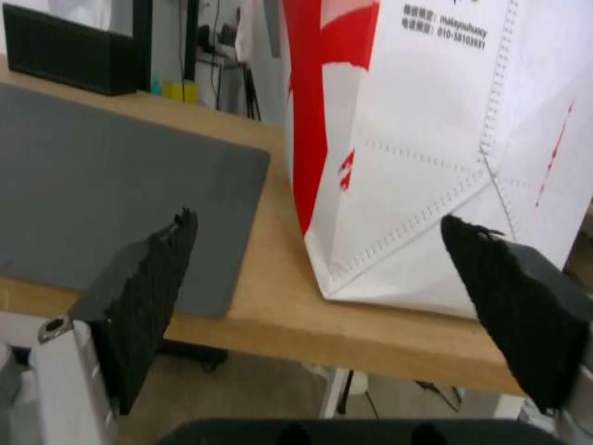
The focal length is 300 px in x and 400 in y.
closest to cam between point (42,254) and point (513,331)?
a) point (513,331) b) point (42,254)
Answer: a)
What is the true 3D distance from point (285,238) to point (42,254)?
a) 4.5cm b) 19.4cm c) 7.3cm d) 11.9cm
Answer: b)
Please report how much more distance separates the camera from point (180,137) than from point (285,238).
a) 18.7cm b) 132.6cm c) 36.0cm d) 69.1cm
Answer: a)
